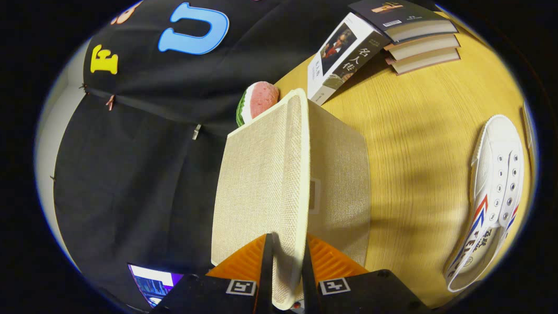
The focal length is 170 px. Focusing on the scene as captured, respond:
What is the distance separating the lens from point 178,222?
79.3 cm

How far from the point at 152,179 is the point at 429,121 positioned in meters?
1.150

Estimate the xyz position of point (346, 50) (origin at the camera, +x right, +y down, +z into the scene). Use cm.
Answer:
(12.6, -24.3, 25.5)

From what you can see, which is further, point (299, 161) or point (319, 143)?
point (319, 143)

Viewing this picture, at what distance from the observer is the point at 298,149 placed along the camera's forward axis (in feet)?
0.487

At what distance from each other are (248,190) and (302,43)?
683 millimetres

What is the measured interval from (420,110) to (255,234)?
0.328 metres

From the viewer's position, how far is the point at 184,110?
3.064ft

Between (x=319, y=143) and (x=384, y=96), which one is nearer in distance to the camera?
(x=319, y=143)

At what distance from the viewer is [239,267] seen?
8.2 cm

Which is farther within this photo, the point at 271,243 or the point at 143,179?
the point at 143,179

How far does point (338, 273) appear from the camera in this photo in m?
0.072

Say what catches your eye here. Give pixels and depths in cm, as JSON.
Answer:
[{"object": "beige woven-fabric box lid", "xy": [262, 180], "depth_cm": 18.6}, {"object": "yellow wooden table", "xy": [420, 143], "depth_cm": 20.4}]

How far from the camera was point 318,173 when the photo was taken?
0.169m

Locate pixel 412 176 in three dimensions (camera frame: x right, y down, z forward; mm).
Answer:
(205, 31, 205)

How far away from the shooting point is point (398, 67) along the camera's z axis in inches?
9.07

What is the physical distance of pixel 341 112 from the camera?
370 mm

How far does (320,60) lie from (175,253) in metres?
1.207
